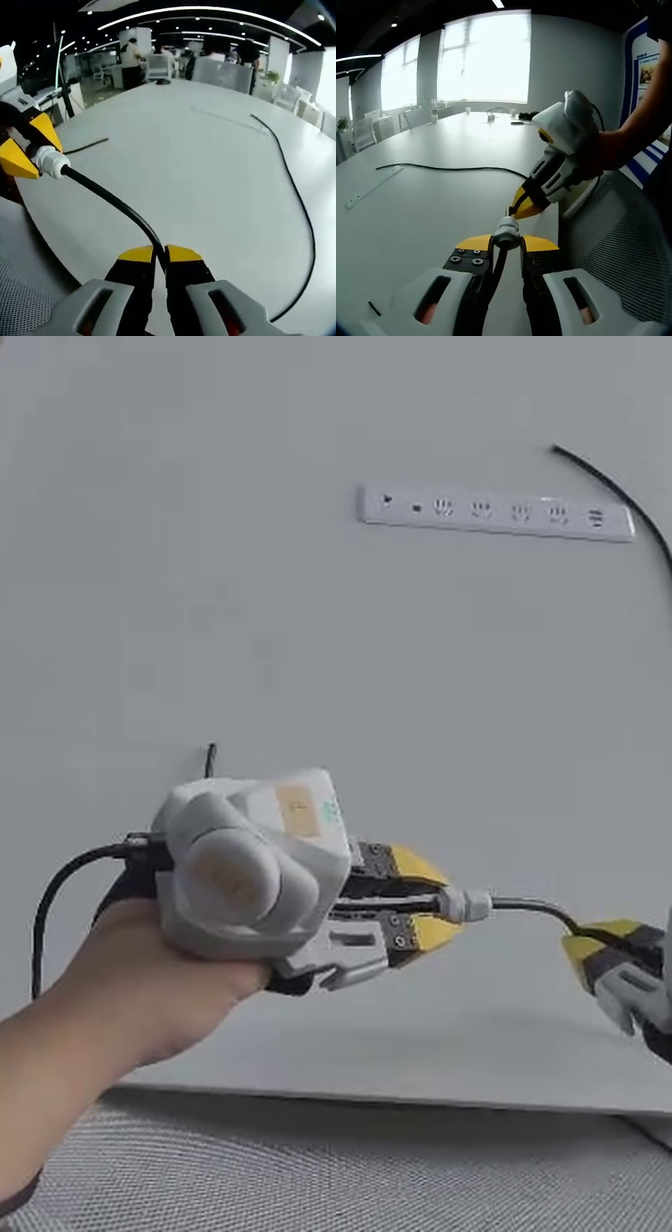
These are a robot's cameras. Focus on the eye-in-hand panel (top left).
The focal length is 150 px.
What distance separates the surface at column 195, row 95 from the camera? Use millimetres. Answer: Maybe 688 mm.
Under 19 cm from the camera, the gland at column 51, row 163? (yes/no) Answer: yes
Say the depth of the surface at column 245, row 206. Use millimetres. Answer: Its depth is about 228 mm.
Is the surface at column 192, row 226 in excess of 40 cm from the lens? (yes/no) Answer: no
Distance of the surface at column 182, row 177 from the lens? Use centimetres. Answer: Roughly 27.5 cm.
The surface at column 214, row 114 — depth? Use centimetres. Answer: 50.5 cm.
